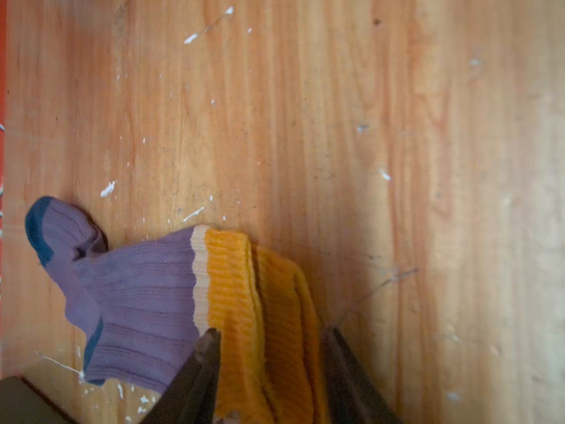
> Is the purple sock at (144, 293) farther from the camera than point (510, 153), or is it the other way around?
The purple sock at (144, 293) sits farther back.
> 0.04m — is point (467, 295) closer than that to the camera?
no
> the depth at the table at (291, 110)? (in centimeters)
Around 10.9cm.
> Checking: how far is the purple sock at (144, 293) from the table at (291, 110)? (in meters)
Just about 0.134m.
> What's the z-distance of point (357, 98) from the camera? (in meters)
Depth: 0.095m.
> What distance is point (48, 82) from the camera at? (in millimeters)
Roughly 285mm.
